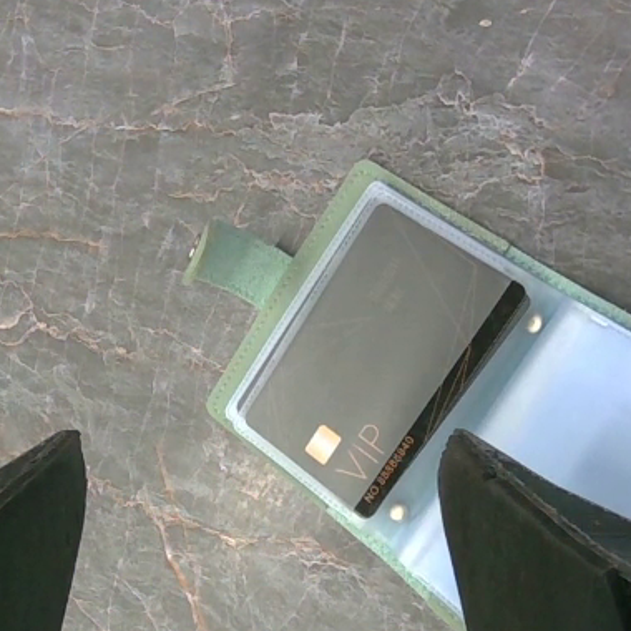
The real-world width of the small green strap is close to 20 millimeters.
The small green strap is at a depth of 243 millimeters.
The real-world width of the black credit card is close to 58 millimeters.
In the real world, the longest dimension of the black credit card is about 85 millimeters.
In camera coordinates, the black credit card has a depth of 221 millimeters.
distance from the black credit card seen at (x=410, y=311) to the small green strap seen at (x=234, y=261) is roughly 62 millimeters
